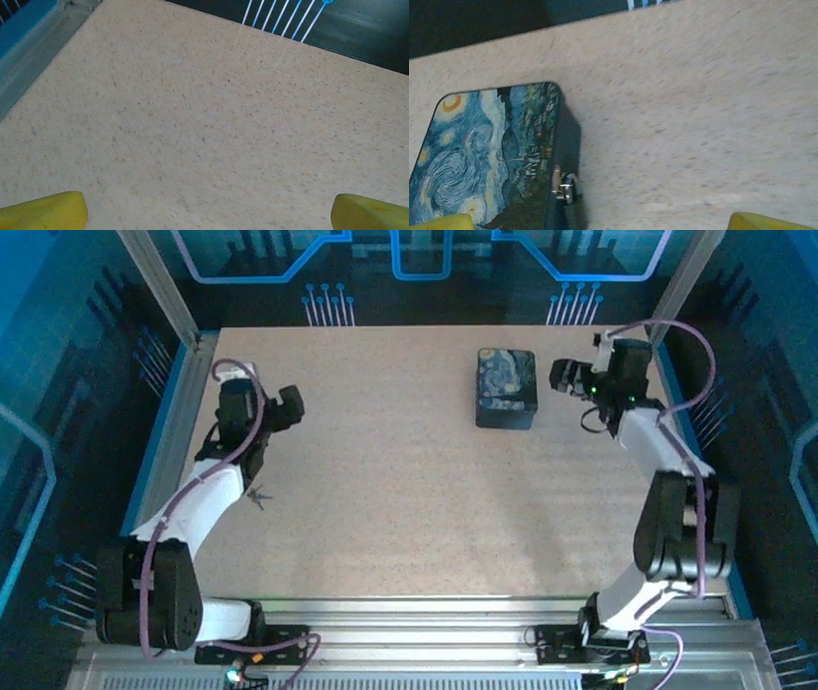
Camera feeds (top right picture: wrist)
**Question:** Check the distance from my fingertips to the padlock at pixel (573, 215).
**Answer:** about 14.2 centimeters

